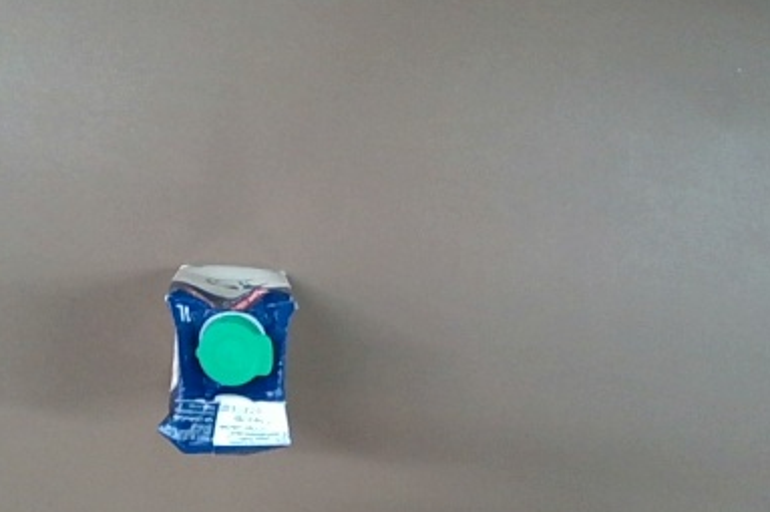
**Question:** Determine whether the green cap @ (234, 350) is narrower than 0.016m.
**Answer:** No

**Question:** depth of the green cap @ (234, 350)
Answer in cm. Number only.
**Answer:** 35.3

